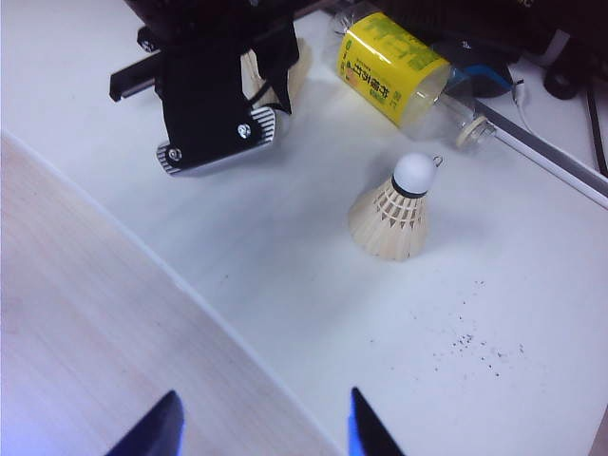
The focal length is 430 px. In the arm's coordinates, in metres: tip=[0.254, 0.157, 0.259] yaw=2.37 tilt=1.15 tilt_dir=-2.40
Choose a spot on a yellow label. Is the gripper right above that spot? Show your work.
Yellow label: at (394, 66)
Going straight down, the gripper lands: below the picture
Gap right in the picture ≈ 0.090 m
Gap up in the picture ≈ 0.294 m
Picture right, in the arm's axes = (cos(yaw), sin(yaw)) = (cos(2.37), sin(2.37)) = (-0.717, 0.697)
Picture up, in the arm's axes = (-sin(yaw), cos(yaw)) = (-0.697, -0.717)
Move = gap right × picture right + gap up × picture up = 0.090 × (-0.717, 0.697) + 0.294 × (-0.697, -0.717) = (-0.269, -0.148) m
Target = tip + move = (0.254, 0.157) + (-0.269, -0.148) = (-0.015, 0.009) m
Distance to move = √((-0.269)² + (-0.148)²) = 0.307 m
Lined up (within 0.02 m)? 0.307 ≥ 0.02, so no
